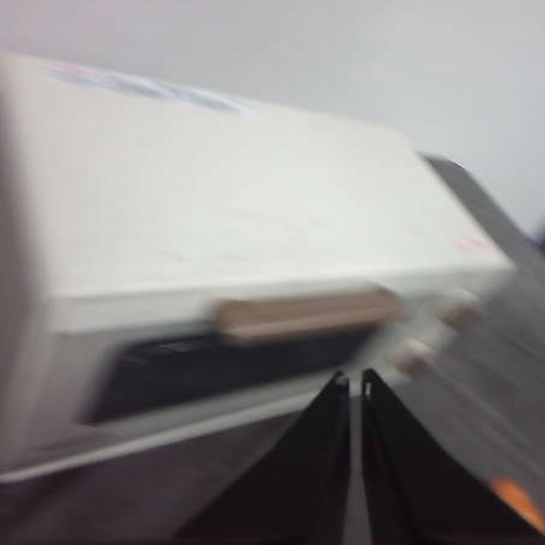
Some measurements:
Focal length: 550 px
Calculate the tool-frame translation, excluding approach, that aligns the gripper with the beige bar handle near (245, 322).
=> 6.0 cm to the left; 6.5 cm down
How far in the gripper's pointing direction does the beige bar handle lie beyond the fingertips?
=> 15.7 cm
